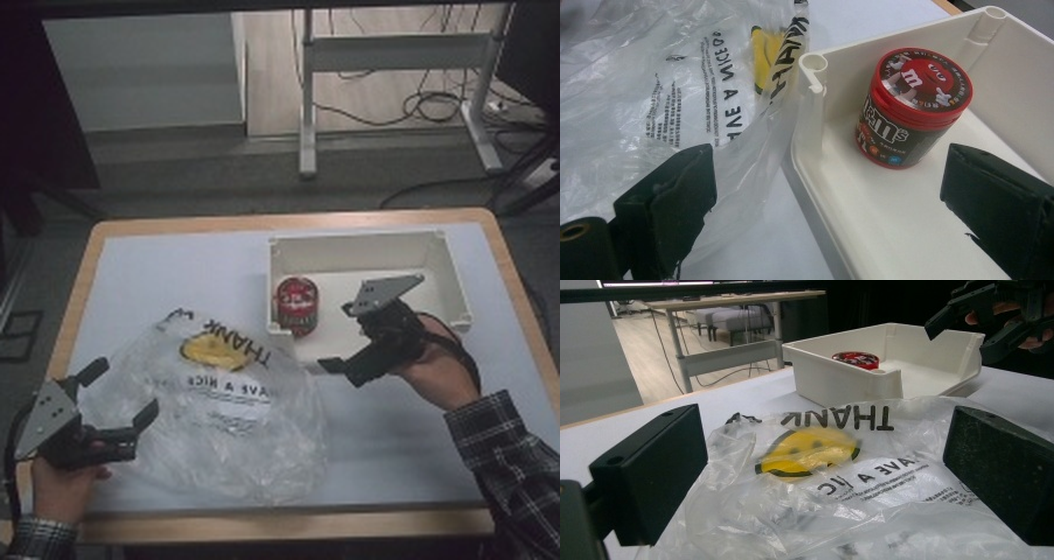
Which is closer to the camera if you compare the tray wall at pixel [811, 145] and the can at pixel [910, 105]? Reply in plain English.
The can, I think.
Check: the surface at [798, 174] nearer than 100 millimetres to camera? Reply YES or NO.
NO
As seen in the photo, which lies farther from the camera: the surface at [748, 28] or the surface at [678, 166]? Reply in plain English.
the surface at [748, 28]
